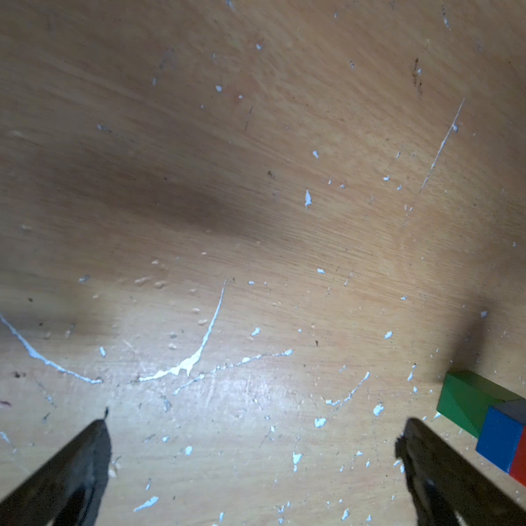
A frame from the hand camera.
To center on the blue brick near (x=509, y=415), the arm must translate right.
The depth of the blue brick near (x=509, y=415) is 18.6 cm.
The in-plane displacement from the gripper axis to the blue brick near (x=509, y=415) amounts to 16.5 cm to the right and 7.5 cm down.
